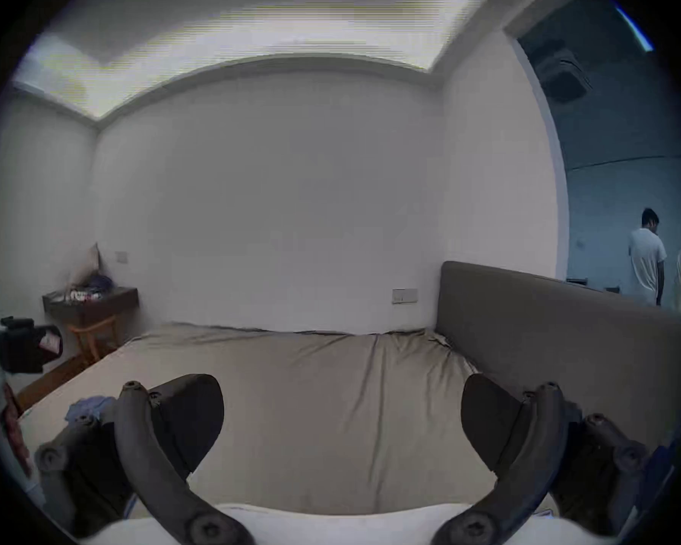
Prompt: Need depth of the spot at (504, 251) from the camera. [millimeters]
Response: Somewhere near 849 millimeters.

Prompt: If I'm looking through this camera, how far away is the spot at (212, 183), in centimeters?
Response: It's 114.5 centimeters away.

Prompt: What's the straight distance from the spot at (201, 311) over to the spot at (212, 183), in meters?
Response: Just about 0.847 meters.

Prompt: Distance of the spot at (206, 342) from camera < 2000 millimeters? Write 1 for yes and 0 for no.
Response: 1

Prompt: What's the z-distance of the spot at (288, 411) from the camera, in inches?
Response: Close to 25.0 inches.

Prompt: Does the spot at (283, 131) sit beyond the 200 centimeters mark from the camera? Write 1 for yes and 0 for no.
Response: 0

